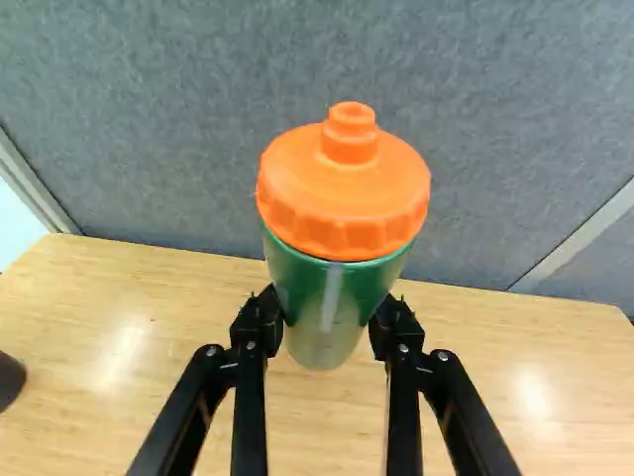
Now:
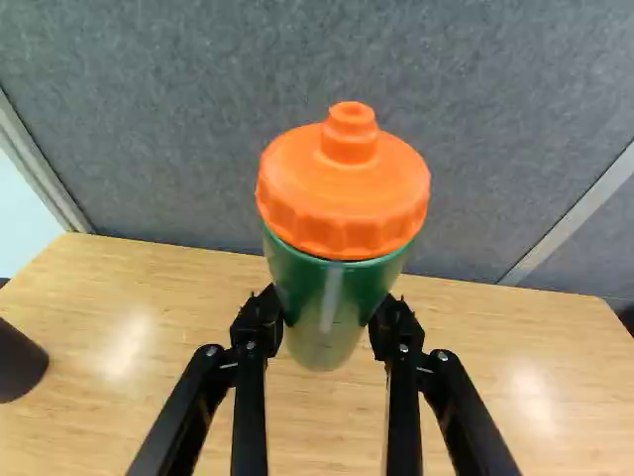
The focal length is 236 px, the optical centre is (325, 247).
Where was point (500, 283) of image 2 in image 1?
[512, 290]
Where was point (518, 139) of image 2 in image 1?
[543, 136]
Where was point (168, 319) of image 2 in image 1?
[156, 329]
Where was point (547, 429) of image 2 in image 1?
[559, 453]
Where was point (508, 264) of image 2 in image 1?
[522, 270]
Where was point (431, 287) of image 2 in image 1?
[437, 294]
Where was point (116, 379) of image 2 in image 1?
[98, 396]
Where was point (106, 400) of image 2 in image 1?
[87, 419]
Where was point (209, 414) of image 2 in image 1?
on the gripper
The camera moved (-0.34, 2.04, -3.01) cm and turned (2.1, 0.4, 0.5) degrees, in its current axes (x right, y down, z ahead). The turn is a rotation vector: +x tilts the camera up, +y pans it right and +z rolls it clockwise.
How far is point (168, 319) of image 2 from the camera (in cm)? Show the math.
In image 1: (156, 329)
Lens distortion: small
Without the rotation = (156, 329) rotated by (-2.1, -0.4, -0.5) degrees = (152, 341)
Parallax in y = 341 - 319 = 22 px
Pixels from centre = 341 - 247 = 94 px
Depth = (focal length * move down - pixels from centre * move ahead) / parallax = (236 * 2.04 - 94 * (-3.01)) / 22 = (481.44 - (-282.94)) / 22 = 764.38 / 22 = 34.7 cm
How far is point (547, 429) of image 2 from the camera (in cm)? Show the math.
In image 1: (559, 453)
Lens distortion: too large to triangulate
Depth ~ 28.6 cm
